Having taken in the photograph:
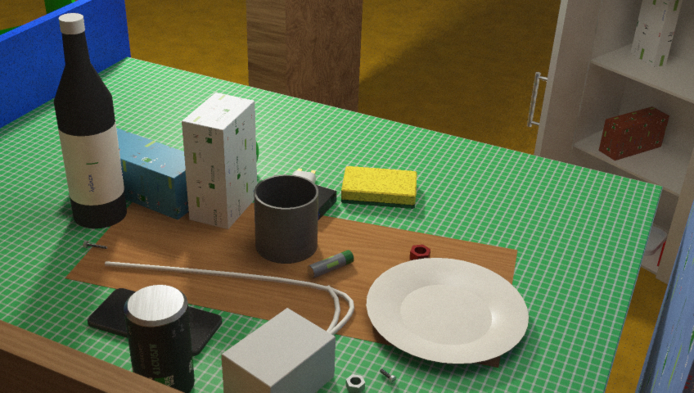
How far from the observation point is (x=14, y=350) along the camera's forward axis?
1.696ft

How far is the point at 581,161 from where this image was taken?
2305mm

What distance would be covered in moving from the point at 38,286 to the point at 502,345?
0.595 meters

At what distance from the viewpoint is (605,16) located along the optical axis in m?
2.059

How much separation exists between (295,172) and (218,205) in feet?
0.538

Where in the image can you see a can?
(160, 336)

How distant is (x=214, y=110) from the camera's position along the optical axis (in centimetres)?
117.1

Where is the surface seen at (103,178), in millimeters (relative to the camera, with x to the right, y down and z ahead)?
(-337, -25, 1167)

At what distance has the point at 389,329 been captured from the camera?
3.368ft

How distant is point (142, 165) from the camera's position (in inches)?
47.89

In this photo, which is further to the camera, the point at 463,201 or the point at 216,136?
the point at 463,201

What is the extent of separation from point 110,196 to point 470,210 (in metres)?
0.529

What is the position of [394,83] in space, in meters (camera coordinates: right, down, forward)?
(0.172, -0.415, 3.090)

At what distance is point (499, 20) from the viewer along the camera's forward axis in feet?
12.005

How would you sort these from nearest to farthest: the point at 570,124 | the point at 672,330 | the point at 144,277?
the point at 672,330 → the point at 144,277 → the point at 570,124

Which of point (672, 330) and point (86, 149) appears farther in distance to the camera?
point (86, 149)

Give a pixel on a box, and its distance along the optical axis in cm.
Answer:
(281,358), 90.9 cm

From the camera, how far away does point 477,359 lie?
985 mm

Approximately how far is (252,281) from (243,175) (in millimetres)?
179
